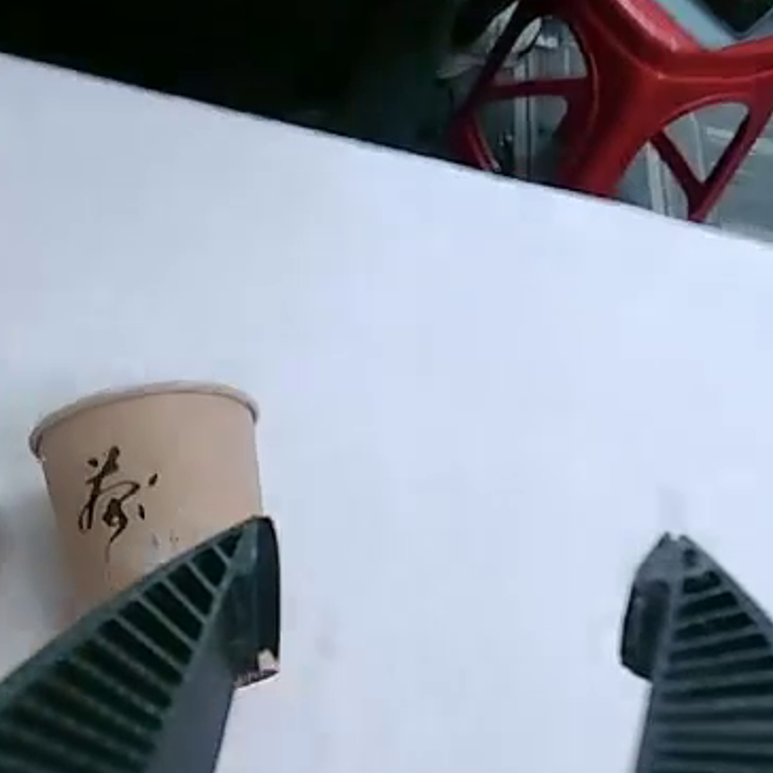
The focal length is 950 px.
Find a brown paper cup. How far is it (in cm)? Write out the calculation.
Position in the image: (151, 466)
Edge pixels: (56, 512), (256, 462)
Size in the image = sqrt((256 - 56)^2 + (512 - 462)^2) = 206 px
Real size ≈ 5.9 cm
Distance = focal length * real size / size in the image = 950 * 5.9 / 206 = 27.2 cm
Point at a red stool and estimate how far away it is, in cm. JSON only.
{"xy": [650, 73], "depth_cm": 113.7}
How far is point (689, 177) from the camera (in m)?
1.481
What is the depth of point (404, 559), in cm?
35.3
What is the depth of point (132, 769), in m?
0.088
